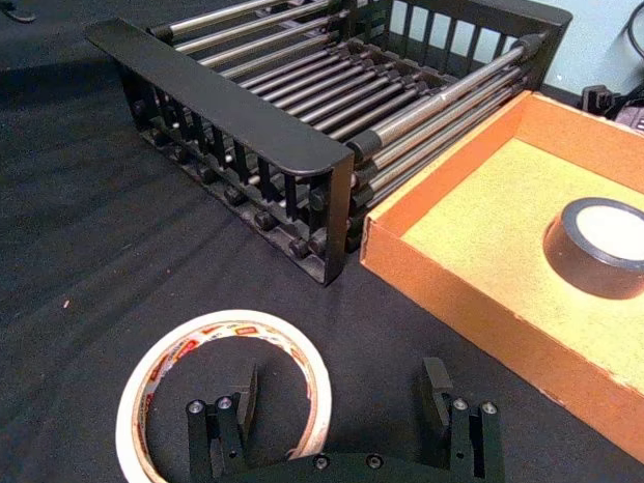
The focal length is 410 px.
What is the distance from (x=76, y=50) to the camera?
447mm

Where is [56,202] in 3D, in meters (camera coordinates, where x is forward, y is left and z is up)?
(0.278, 0.181, 0.027)

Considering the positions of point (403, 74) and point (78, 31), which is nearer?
point (403, 74)

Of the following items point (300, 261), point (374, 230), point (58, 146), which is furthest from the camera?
point (58, 146)

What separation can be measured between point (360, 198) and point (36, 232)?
8.14 inches

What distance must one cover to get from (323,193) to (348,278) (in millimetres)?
67

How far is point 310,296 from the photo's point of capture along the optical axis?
22.9 cm

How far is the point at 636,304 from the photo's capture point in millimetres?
226

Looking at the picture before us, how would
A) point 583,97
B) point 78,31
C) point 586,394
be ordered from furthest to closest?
point 78,31 > point 583,97 > point 586,394

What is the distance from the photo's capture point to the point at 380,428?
0.180 m

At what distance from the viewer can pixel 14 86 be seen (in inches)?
15.27

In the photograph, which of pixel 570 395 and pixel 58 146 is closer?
pixel 570 395

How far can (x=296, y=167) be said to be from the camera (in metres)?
0.166

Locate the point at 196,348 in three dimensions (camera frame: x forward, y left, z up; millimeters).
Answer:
(206, 63, -54)

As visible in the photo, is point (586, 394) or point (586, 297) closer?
point (586, 394)

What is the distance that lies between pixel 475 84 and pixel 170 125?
21.8cm

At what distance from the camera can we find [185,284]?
0.233 meters

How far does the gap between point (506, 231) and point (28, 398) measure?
10.93 inches

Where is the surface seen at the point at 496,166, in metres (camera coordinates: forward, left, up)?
(0.311, -0.133, 0.058)

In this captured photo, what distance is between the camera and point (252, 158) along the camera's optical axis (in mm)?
299

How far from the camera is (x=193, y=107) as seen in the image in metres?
0.202

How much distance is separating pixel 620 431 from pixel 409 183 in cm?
15.2

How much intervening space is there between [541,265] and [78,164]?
331 mm
